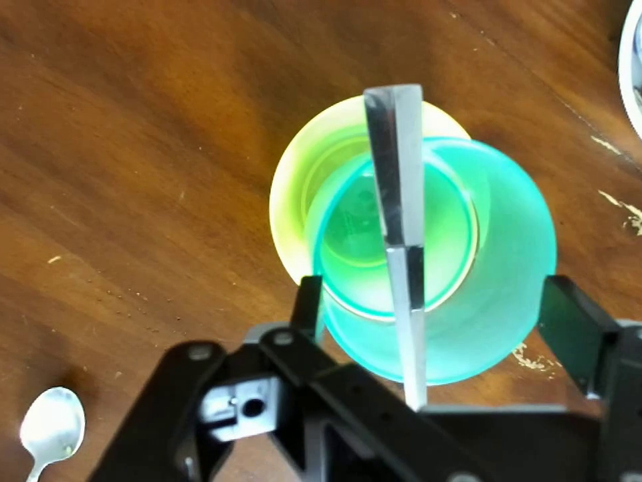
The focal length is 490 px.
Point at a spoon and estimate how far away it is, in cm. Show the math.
Location: (54, 420)
Edge pixels: (20, 438), (84, 428)
Size in the image = √((84 - 20)² + (438 - 428)²) = 65 px
Physical size ≈ 3.9 cm
Distance = focal length × physical size / size in the image = 490 × 3.9 / 65 = 29.4 cm
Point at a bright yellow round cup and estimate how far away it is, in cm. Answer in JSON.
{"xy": [330, 141], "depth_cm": 27.0}
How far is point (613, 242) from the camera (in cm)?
33.8
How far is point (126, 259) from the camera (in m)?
0.290
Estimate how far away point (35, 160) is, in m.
0.274
